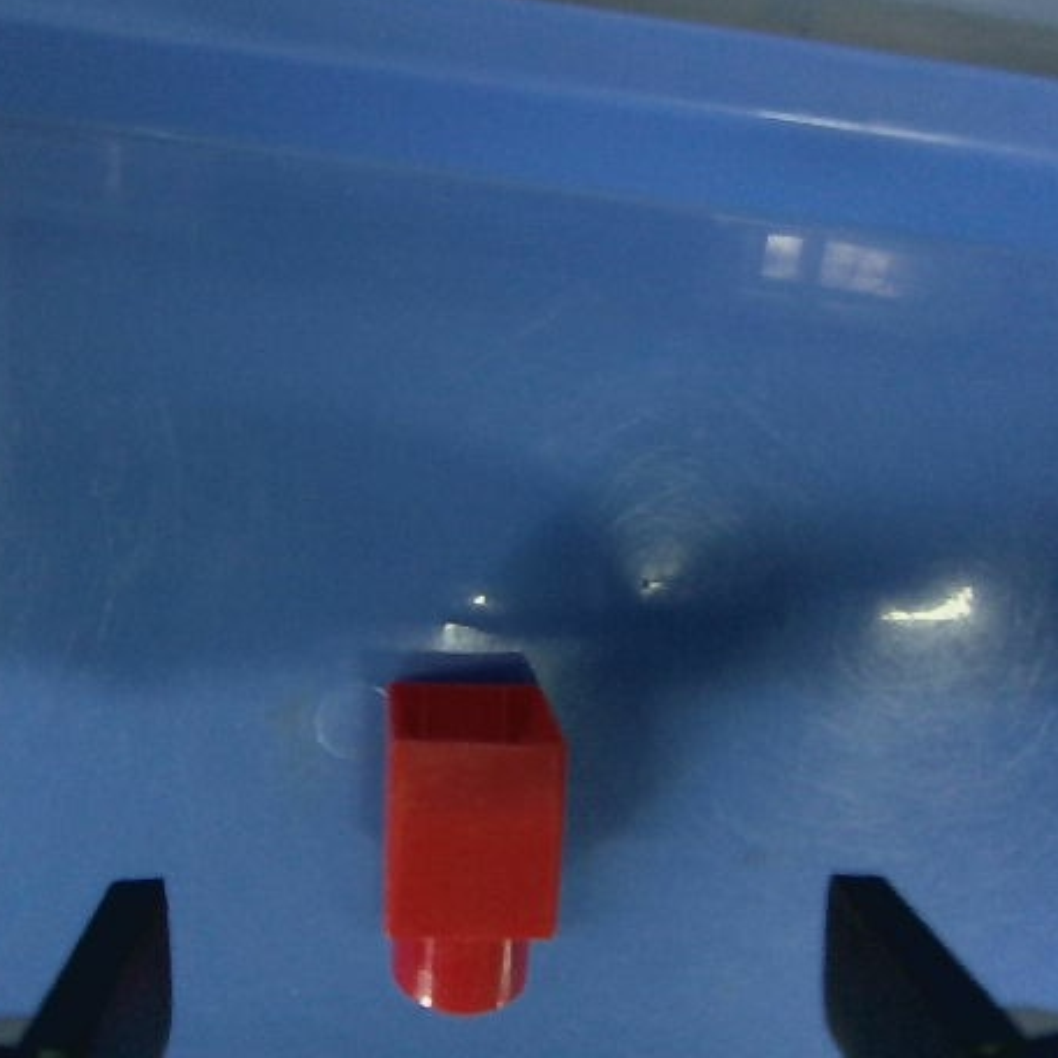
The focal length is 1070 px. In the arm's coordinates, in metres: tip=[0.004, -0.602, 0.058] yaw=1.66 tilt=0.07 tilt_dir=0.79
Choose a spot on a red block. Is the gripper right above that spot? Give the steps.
Red block: at (476, 755)
Spot straight below the gripper: (480, 802)
Error right in the picture ≈ -0.001 m
Error up in the picture ≈ 0.009 m
Picture right, in the arm's axes = (cos(yaw), sin(yaw)) = (cos(1.66), sin(1.66)) = (-0.089, 0.996)
Picture up, in the arm's axes = (-sin(yaw), cos(yaw)) = (-0.996, -0.089)
Move = error right · picture right + error up · picture up = -0.001 · (-0.089, 0.996) + 0.009 · (-0.996, -0.089) = (-0.009, -0.002) m
New position = tip + move = (0.004, -0.602) + (-0.009, -0.002) = (-0.005, -0.604) m
Distance to move = √((-0.009)² + (-0.002)²) = 0.009 m
Lined up (within 0.02 m)? 0.009 < 0.02, so yes
